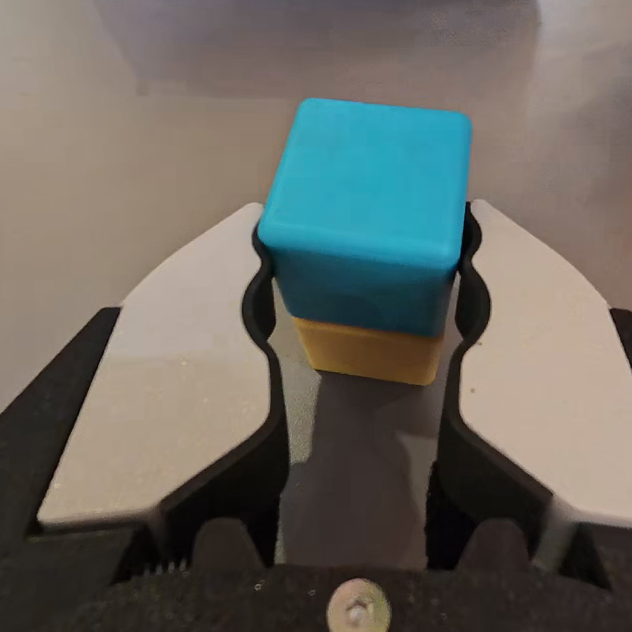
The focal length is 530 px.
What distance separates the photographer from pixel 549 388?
2.98 inches

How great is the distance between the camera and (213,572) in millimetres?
61

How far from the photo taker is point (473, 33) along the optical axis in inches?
9.50

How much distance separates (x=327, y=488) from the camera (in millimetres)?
166

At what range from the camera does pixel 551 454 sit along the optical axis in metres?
0.068

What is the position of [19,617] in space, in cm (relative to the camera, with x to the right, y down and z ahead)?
(-2.8, 2.9, 6.0)

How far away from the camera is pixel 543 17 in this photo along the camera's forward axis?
240 mm

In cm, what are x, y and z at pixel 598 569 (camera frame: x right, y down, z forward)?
(3.1, 2.7, 5.8)

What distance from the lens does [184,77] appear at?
0.819ft

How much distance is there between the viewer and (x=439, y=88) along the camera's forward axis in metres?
0.229

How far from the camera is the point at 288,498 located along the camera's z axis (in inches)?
6.57

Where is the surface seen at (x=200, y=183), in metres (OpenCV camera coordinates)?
(-0.046, -0.057, 0.221)
